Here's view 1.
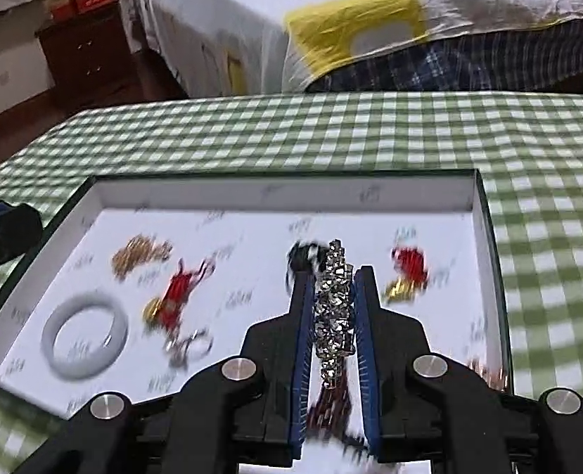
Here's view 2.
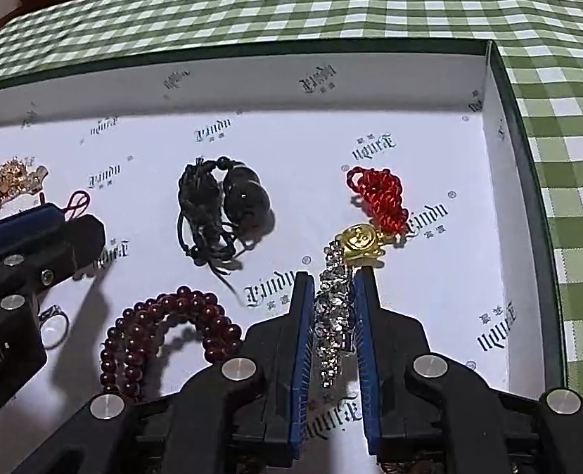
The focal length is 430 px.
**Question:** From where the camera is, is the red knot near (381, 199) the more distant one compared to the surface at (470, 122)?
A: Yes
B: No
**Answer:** B

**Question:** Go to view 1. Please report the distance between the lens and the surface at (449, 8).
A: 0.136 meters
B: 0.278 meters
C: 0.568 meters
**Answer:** C

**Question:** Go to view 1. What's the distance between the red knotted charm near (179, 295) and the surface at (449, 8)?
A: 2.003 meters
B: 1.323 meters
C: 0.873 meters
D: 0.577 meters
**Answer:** D

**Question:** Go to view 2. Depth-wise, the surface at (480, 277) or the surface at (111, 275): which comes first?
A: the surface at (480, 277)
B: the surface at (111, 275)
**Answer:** A

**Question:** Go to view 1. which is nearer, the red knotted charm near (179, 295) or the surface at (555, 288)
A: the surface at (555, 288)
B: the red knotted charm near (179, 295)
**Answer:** A

